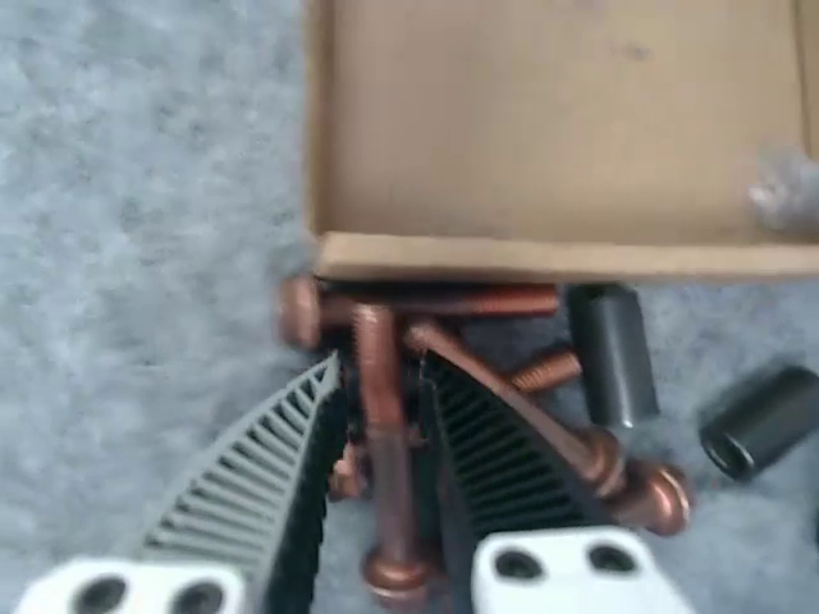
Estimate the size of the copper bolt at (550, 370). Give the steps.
Actual span ≈ 1.8 cm
Opposite edges: (515, 387), (577, 359)
Span in pixels = √((577 - 515)² + (387 - 359)²) = 68 px
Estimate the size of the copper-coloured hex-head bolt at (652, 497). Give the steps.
Actual span ≈ 1.6 cm
Opposite edges: (644, 528), (661, 463)
Span in pixels = √((661 - 644)² + (528 - 463)²) = 67 px
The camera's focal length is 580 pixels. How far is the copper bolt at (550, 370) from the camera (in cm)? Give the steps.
Distance = focal length · actual span / span in pixels = 580 · 1.8 / 68 = 15.4 cm
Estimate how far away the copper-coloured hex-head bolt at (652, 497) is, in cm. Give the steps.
Distance = focal length · actual span / span in pixels = 580 · 1.6 / 67 = 13.9 cm
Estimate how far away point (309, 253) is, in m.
0.136
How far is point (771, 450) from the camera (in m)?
0.145
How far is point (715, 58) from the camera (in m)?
0.163
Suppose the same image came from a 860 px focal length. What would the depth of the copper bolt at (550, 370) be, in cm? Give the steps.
Distance = focal length · actual span / span in pixels = 860 · 1.8 / 68 = 22.8 cm
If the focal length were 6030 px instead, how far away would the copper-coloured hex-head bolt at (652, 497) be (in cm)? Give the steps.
Distance = focal length · actual span / span in pixels = 6030 · 1.6 / 67 = 144.0 cm
